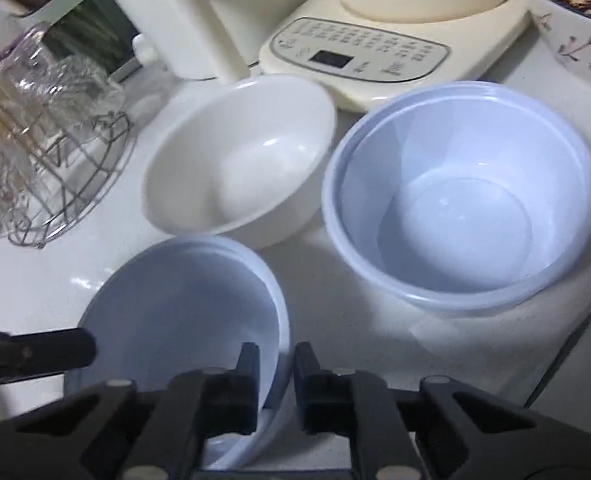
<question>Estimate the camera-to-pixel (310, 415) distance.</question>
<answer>95 mm</answer>
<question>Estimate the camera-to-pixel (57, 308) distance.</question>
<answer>286 mm</answer>
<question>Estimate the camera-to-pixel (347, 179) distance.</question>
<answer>200 mm</answer>
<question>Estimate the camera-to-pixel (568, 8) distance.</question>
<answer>174 mm</answer>
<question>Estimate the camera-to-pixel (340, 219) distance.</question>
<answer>181 mm</answer>
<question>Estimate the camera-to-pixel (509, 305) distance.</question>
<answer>150 mm</answer>
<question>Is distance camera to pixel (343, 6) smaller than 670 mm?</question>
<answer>Yes</answer>
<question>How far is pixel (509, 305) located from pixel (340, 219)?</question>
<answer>78 mm</answer>
